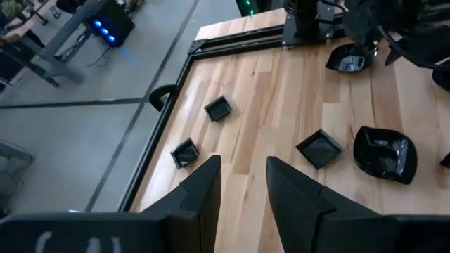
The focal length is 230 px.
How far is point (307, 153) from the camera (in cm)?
43.0
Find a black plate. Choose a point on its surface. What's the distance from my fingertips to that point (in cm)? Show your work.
Where the fingertips would meet: at (247, 168), depth ~ 11.0 cm
Black plate: at (319, 147), depth ~ 42.7 cm
Forward = object depth - fingertip depth = 42.7 - 11.0 = 31.7 cm
Right of the fingertips ~ 16.5 cm
Down from the fingertips ~ 1.7 cm
Distance = sqrt(forward**2 + right**2 + down**2) = sqrt(31.7**2 + 16.5**2 + 1.7**2) = 35.8 cm
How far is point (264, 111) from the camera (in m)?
0.54
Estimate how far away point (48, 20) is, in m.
3.15
